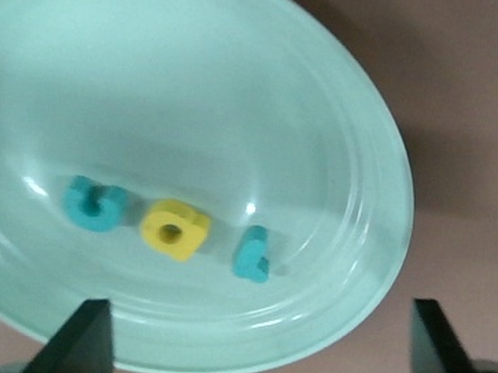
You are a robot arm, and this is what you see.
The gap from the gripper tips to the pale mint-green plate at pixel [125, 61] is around 9.8 centimeters.
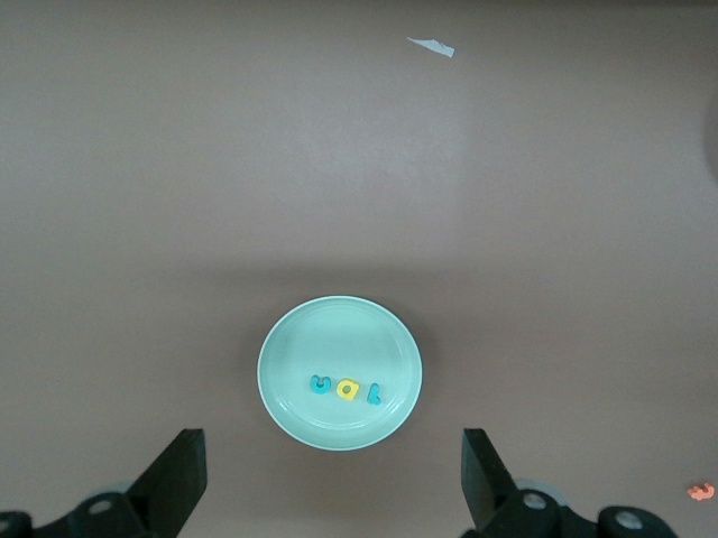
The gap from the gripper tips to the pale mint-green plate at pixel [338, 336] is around 37.4 centimeters.
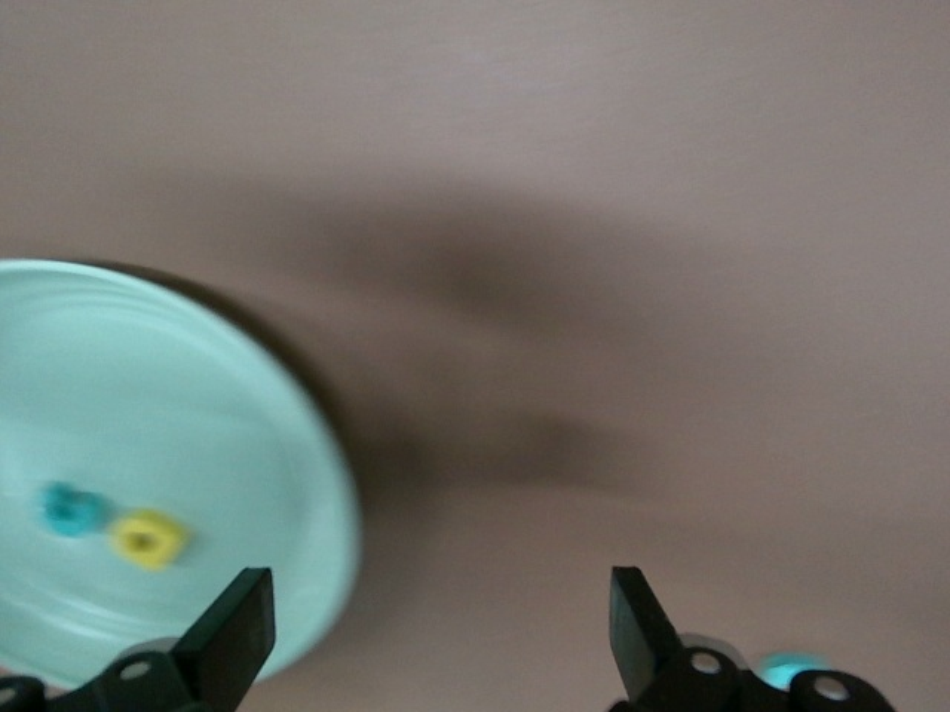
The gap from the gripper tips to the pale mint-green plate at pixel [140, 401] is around 15.1 centimeters.
